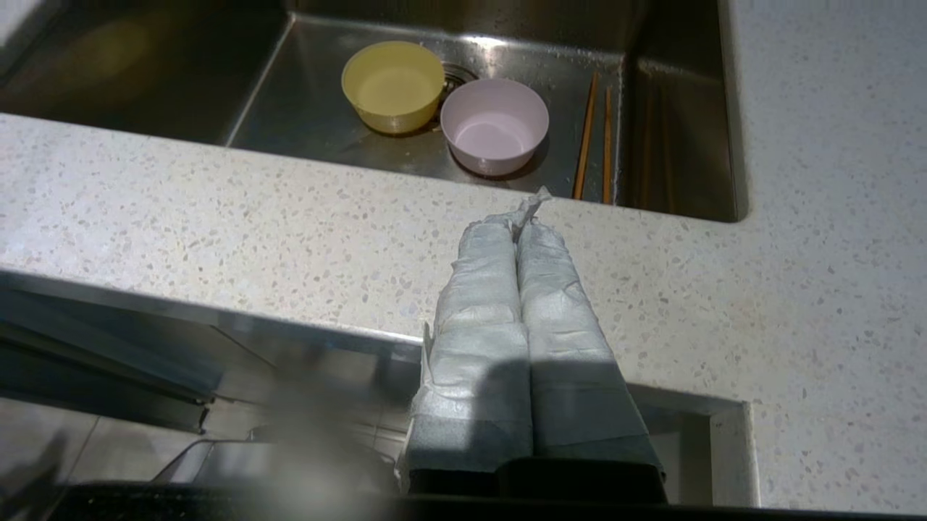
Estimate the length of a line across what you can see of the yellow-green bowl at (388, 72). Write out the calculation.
Physical size ≈ 12.2 cm
Edges: (369, 45), (425, 124)
Size in pixels = sqrt((425 - 369)^2 + (124 - 45)^2) = 97 px
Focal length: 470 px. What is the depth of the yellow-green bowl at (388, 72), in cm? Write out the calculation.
Distance from the camera = focal length * physical size / size in pixels = 470 * 12.2 / 97 = 59.1 cm
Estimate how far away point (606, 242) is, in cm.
25.5
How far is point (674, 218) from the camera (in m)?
0.260
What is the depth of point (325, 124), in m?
0.574
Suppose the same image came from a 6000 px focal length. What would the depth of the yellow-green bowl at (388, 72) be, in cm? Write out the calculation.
Distance from the camera = focal length * physical size / size in pixels = 6000 * 12.2 / 97 = 754.6 cm
